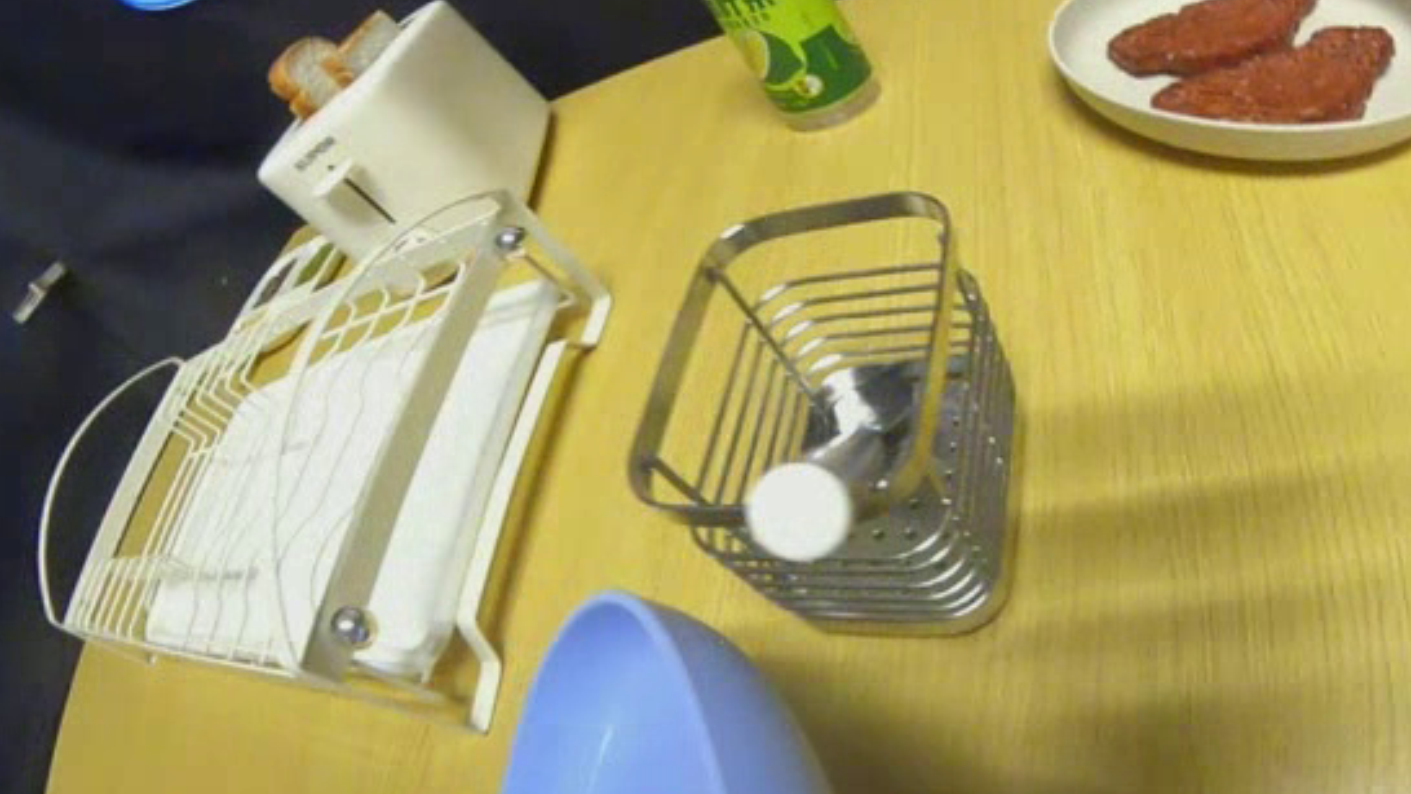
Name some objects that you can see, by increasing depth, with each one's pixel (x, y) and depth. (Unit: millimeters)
1. brown meat piece: [1332, 76], 275 mm
2. white dish rack: [321, 495], 418 mm
3. white toaster: [440, 117], 420 mm

